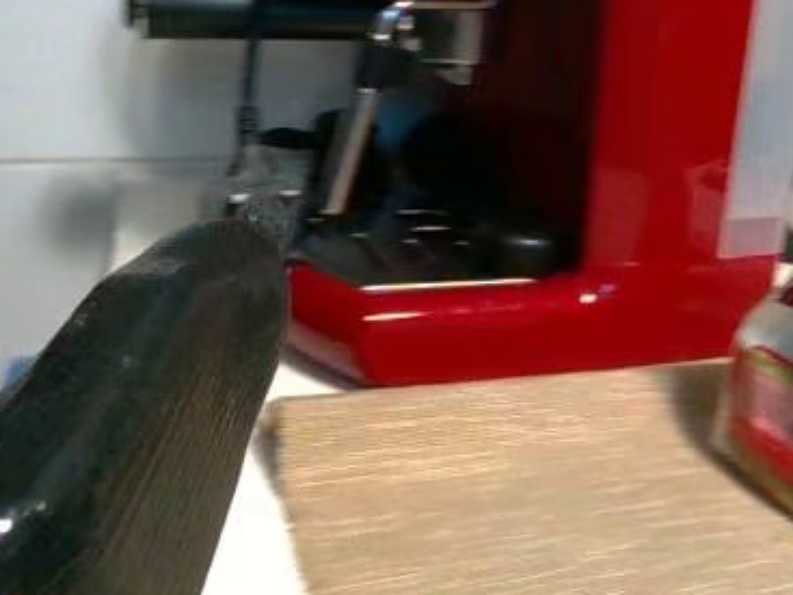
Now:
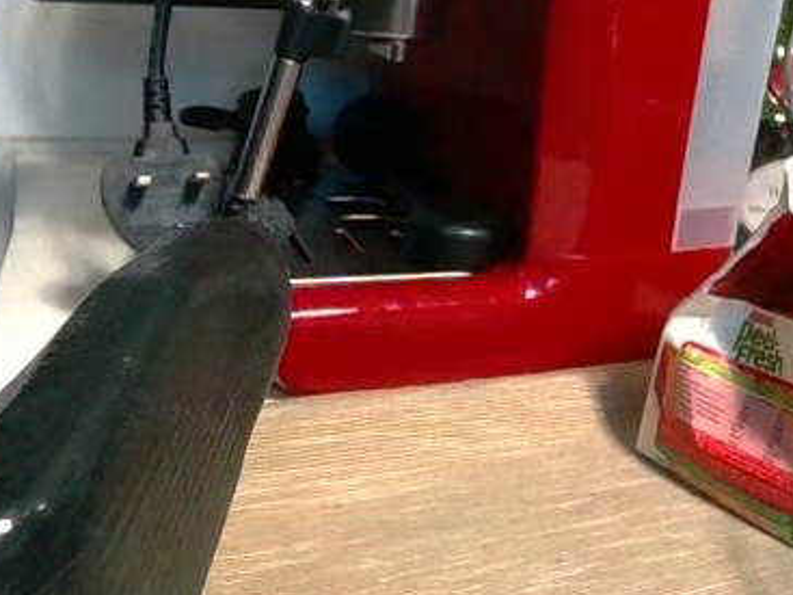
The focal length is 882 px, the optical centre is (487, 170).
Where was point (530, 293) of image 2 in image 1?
[586, 297]
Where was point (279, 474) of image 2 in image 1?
[363, 454]
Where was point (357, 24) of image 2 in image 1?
[426, 53]
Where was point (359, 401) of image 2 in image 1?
[432, 395]
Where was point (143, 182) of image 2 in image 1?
[237, 200]
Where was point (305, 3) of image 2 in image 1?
[379, 37]
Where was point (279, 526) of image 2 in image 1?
[364, 499]
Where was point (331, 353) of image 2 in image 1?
[406, 352]
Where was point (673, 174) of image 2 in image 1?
[719, 186]
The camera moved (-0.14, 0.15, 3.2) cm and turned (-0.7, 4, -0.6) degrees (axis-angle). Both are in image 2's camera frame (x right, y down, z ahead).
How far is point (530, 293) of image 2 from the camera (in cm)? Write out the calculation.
Same point in image 1: (586, 297)
Lens distortion: small
Corrected for the turn = (586, 297) rotated by (0.7, -4, 0.6) degrees = (523, 286)
Disparity in x = 523 - 530 = -7 px, too small to triangulate
Depth: about 35.2 cm
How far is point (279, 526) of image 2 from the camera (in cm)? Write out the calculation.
Same point in image 1: (364, 499)
Lens distortion: small
Corrected for the turn = (364, 499) rotated by (0.7, -4, 0.6) degrees = (298, 489)
Disparity in y = 489 - 526 = -37 px
Pixels from centre = 489 - 170 = 319 px
Depth = (focal length * move down - pixels from centre * move ahead) / disparity = (882 * 0.15 - 319 * 3.2) / (-37) = (132.3 - 1020.8) / (-37) = -888.5 / (-37) = 24.0 cm
